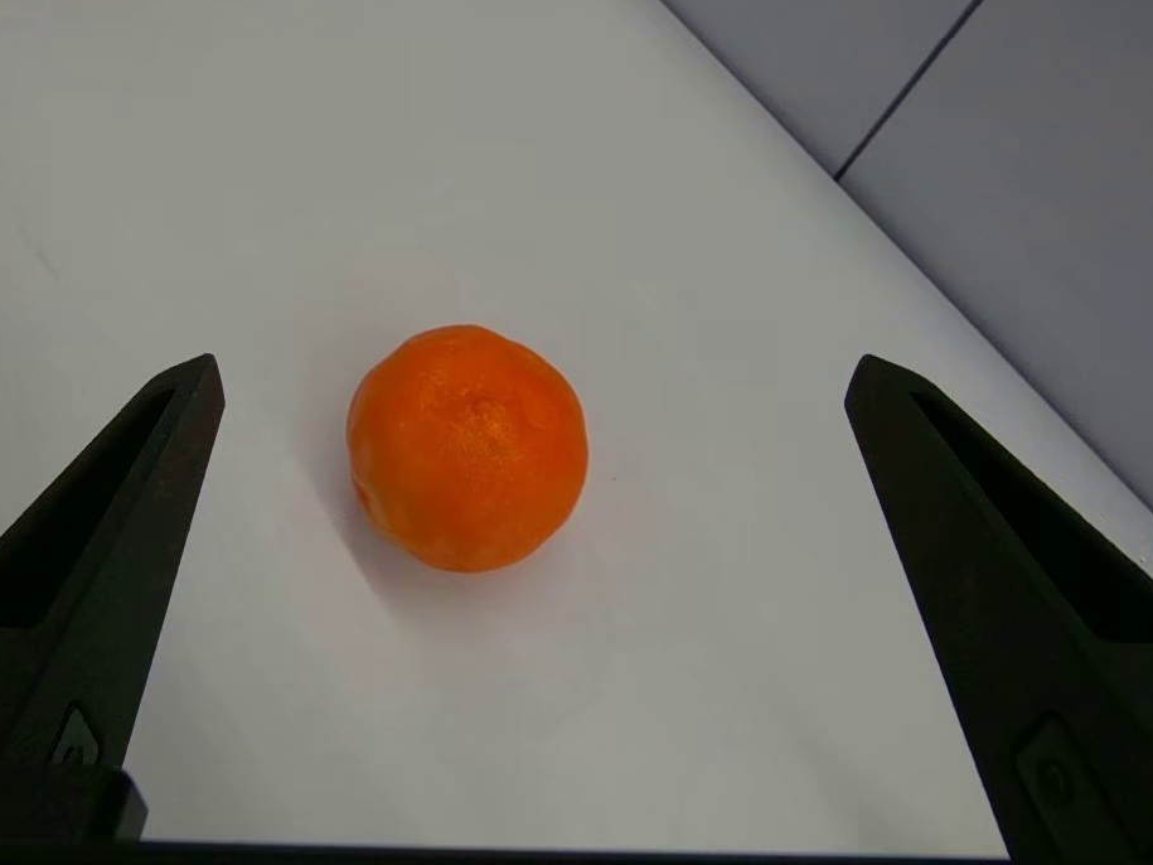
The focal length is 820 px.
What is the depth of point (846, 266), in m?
0.393
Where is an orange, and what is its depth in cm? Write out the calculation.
Pixel: (466, 447)
Edges: (388, 354), (545, 542)
Apparent size = √((545 − 388)² + (542 − 354)²) = 245 px
Actual size ≈ 7.6 cm
Distance = focal length × actual size ÷ apparent size = 820 × 7.6 ÷ 245 = 25.4 cm
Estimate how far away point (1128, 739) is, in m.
0.070
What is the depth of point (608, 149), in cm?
40.8
